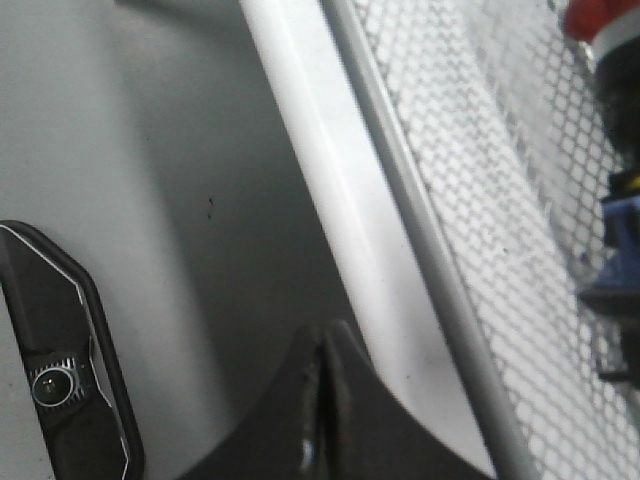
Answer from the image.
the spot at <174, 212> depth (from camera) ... 90.5 cm
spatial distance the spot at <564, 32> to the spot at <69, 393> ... 72.9 cm
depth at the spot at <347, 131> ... 19.9 cm
